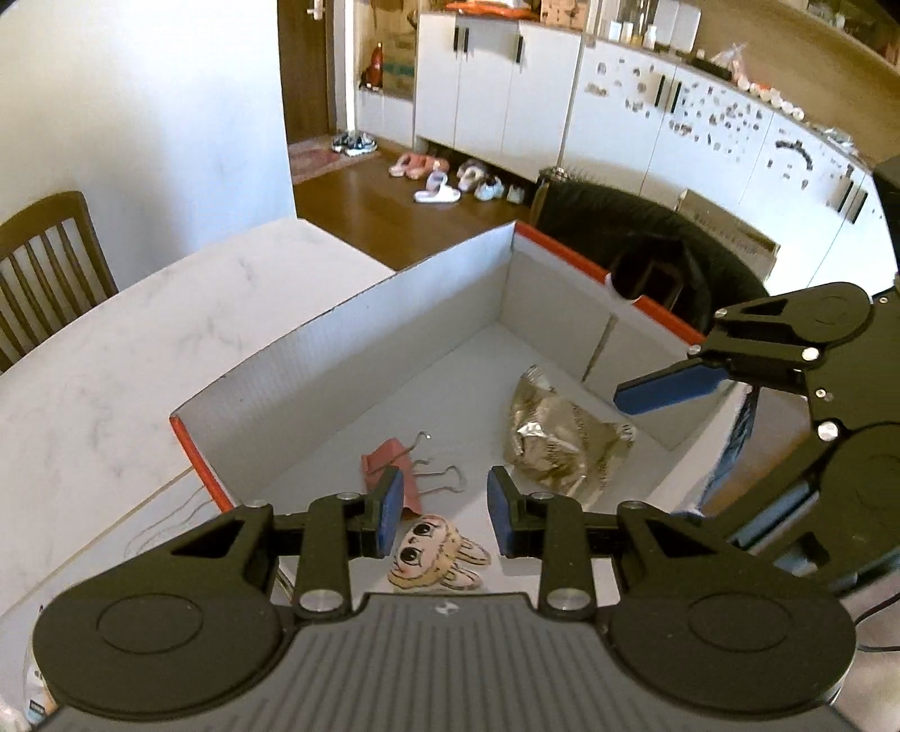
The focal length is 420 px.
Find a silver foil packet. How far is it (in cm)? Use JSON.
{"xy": [561, 446], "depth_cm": 25.4}
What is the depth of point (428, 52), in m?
1.83
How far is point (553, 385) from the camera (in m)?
0.34
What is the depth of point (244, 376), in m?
0.20
